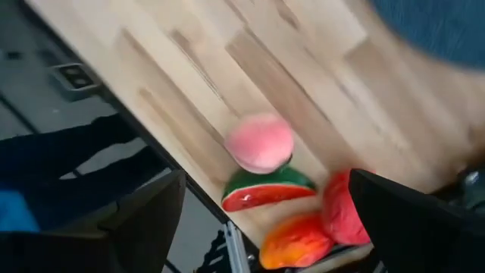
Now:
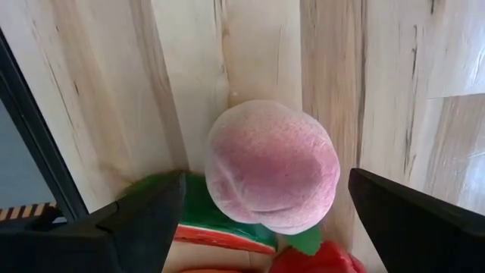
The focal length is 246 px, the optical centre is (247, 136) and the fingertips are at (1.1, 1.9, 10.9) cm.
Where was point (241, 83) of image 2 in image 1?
[239, 111]
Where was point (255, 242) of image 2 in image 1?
[299, 186]
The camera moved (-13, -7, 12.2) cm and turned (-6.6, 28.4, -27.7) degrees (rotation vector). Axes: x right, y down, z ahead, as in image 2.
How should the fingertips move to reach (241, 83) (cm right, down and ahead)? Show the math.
Same point in image 1: (239, 111)
Lens distortion: small
Corrected for the turn = (239, 111) rotated by (6.6, -28.4, 27.7) degrees = (131, 43)
Disparity in x = 131 − 241 = -110 px
Pixels from centre = 131 − 247 = -116 px
Depth = (focal length × move right − pixels from centre × move ahead) ÷ disparity = (246 × (-13) − (-116) × 12.2) ÷ (-110) = (-3198 − (-1415.2)) ÷ (-110) = -1782.8 ÷ (-110) = 16.2 cm
Right of the camera = (x − centre x) × depth ÷ focal length = (241 − 247) × 16.2 ÷ 246 = -0.4 cm
Down from the camera = (y − centre y) × depth ÷ focal length = (83 − 136) × 16.2 ÷ 246 = -3.5 cm
From the fingertips = (right, down, depth) − fingertips = (-0.4, -3.5, 16.2) − (1.1, 1.9, 10.9) = (-1.5, -5.4, 5.3) cm
Would the fingertips close on that exact spot? no
